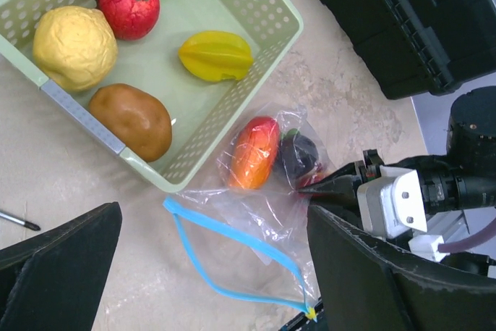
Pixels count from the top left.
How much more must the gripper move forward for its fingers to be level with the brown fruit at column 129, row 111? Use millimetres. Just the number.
156
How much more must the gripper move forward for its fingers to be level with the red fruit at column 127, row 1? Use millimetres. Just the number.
251
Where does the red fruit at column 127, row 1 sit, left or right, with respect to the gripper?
left
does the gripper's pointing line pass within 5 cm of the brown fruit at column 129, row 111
Nope.
